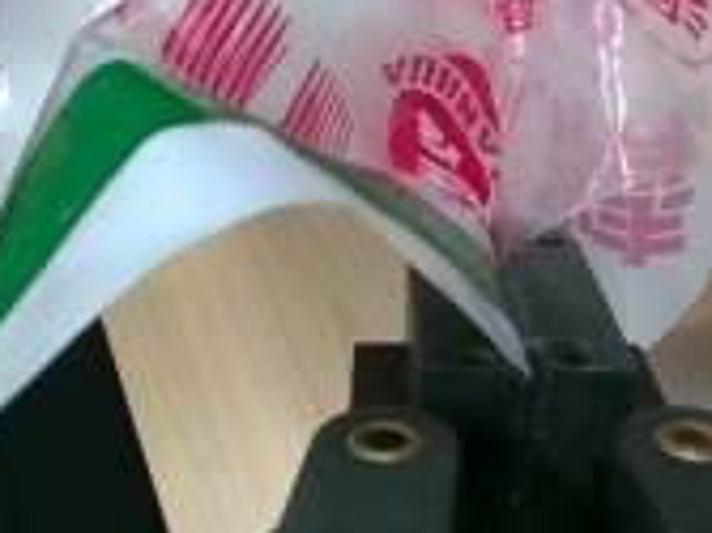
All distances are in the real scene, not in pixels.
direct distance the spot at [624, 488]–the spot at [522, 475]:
12 millimeters
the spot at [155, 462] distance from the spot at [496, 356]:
198 millimeters
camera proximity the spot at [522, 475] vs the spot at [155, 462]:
the spot at [522, 475]
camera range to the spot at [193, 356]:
274 millimeters
